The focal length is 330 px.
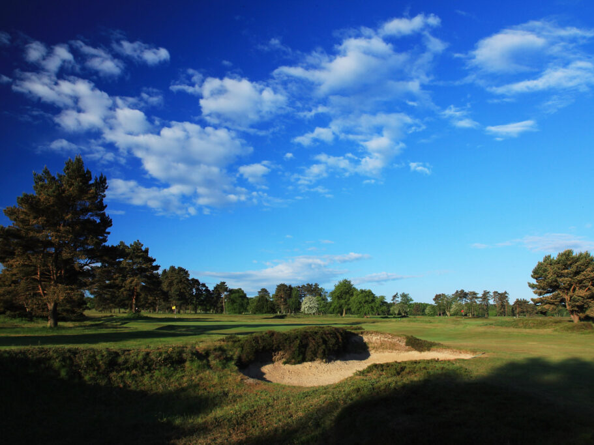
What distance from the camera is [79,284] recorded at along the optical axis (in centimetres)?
3255

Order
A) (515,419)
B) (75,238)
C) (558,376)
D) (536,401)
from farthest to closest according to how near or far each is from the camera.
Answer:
(75,238)
(558,376)
(536,401)
(515,419)

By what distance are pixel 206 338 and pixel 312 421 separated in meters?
13.6

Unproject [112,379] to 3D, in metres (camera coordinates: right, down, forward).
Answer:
(-7.06, 6.04, 12.91)

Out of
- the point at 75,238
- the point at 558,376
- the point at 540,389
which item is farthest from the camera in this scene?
the point at 75,238

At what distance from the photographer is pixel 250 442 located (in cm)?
891

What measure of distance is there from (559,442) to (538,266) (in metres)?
58.3

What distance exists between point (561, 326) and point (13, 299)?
5638 cm

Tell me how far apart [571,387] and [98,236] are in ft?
120

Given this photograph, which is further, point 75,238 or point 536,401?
point 75,238

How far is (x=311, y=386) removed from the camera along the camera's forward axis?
1690cm

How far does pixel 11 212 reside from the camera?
31149 mm

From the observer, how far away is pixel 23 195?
2907 centimetres

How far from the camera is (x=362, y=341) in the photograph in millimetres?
23784

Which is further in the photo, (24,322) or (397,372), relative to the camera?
(24,322)

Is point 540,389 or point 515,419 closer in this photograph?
point 515,419

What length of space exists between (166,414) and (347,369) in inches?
452

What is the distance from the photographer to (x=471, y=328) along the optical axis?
41.1m

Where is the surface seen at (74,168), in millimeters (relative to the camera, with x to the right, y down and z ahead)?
(-21533, -5243, 32792)

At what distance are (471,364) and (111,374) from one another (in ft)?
49.2

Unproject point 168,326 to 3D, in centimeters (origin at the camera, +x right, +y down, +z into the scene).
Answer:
(-1215, 993, 3177)

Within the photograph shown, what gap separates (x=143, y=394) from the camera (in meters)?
12.7

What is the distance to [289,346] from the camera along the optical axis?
19.8 metres
